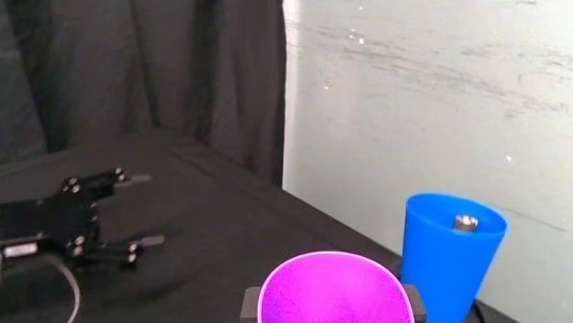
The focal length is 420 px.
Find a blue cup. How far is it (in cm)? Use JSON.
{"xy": [449, 251], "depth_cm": 24.6}
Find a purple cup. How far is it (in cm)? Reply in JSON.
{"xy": [332, 320], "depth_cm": 16.7}
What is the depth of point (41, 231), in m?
0.344
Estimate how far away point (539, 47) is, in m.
0.595
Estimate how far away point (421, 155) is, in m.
0.793
